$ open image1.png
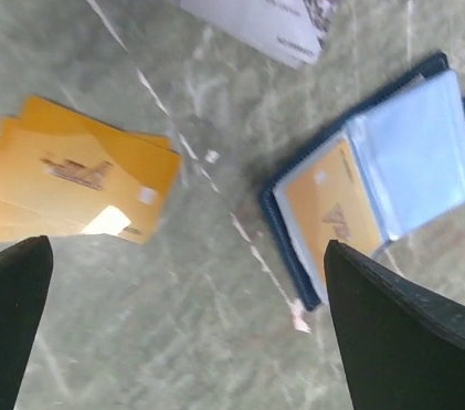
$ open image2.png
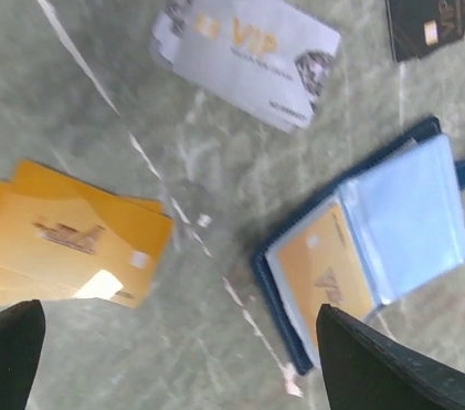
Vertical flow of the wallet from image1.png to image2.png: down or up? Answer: Down
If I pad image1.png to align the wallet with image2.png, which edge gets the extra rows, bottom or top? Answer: Top
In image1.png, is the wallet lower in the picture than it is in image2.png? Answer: No
